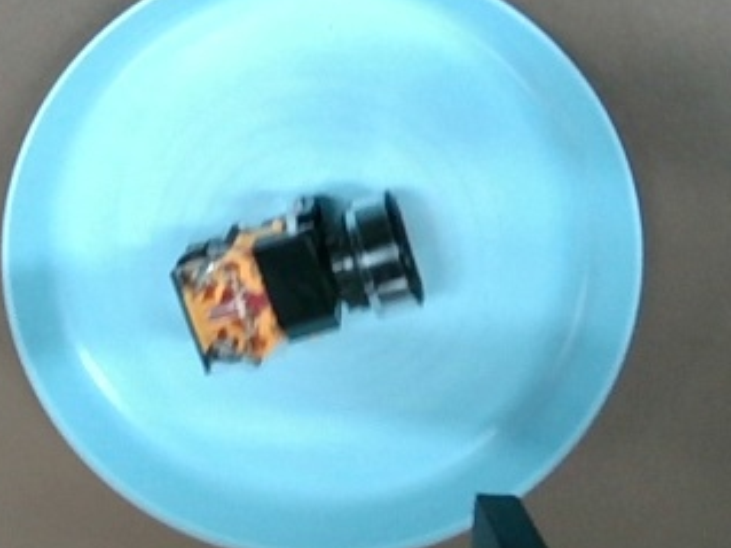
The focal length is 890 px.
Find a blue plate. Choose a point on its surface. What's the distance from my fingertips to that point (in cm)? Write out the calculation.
Where the fingertips would meet: at (210, 543), depth ≈ 16.4 cm
Blue plate: at (347, 72), depth ≈ 25.6 cm
Ahead = object depth - fingertip depth = 25.6 - 16.4 = 9.2 cm
Right of the fingertips ≈ 3.4 cm
Down from the fingertips ≈ -10.1 cm
Straight-line distance = sqrt(ahead^2 + right^2 + down^2) = sqrt(9.2^2 + 3.4^2 + (-10.1)^2) = 14.1 cm
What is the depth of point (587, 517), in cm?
29.5
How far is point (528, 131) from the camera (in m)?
0.256
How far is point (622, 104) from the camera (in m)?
0.263
